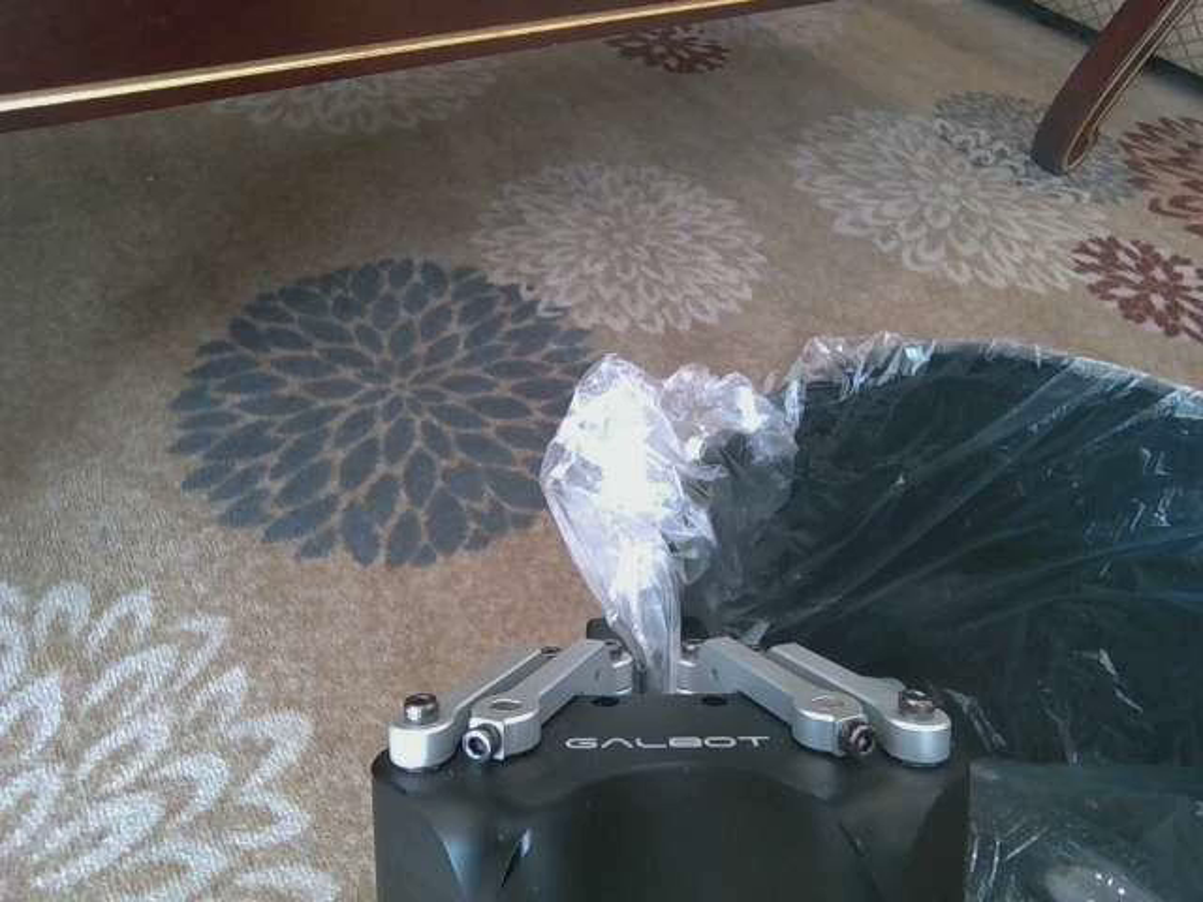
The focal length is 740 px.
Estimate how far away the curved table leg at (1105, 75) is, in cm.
101.6
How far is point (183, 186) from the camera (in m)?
0.818
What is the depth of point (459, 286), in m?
0.766
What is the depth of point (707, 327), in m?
0.770
